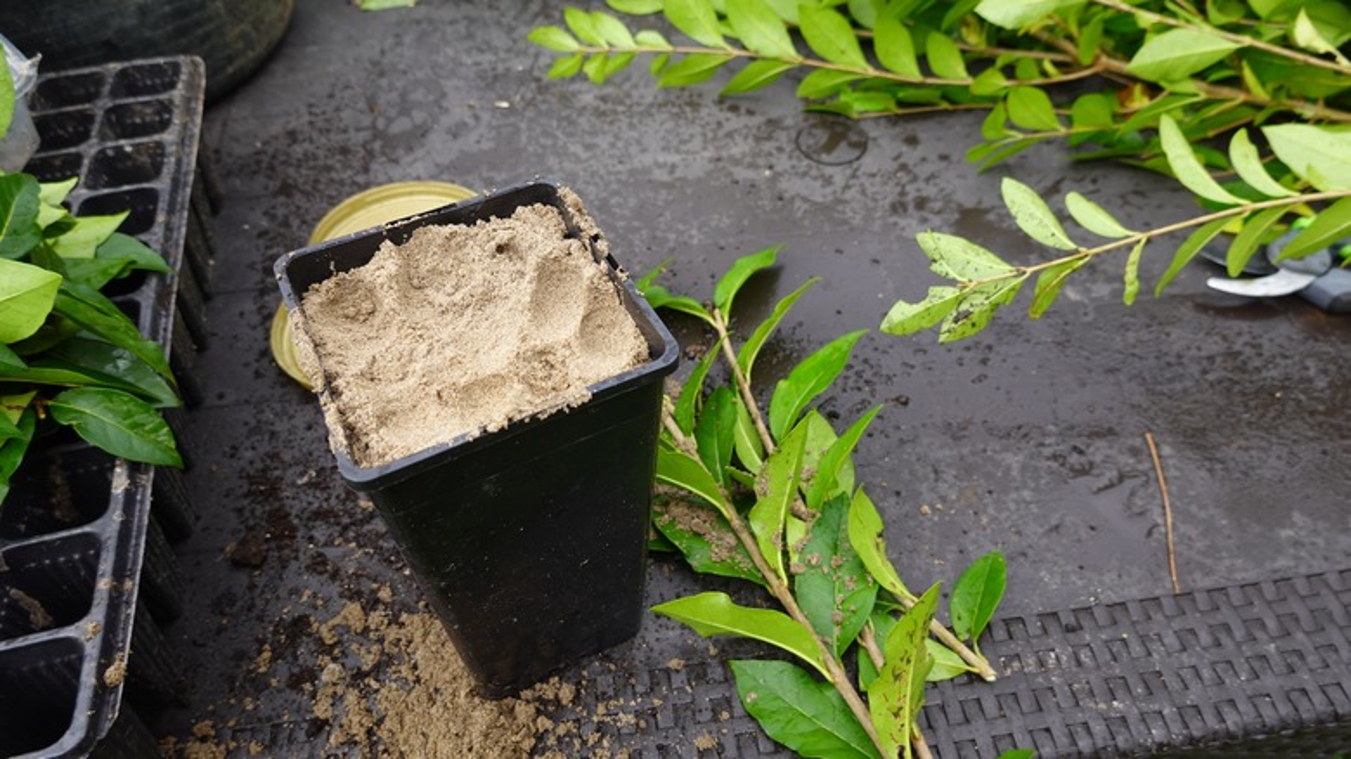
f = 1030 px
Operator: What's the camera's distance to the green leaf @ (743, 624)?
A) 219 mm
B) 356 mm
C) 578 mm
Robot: B
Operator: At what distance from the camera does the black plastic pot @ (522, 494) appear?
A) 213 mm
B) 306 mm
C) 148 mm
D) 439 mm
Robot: B
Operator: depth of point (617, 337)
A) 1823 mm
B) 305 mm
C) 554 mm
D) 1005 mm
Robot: B
